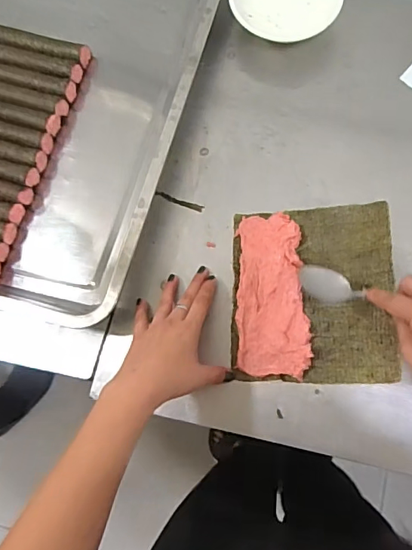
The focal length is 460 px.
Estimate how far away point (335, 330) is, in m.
0.504
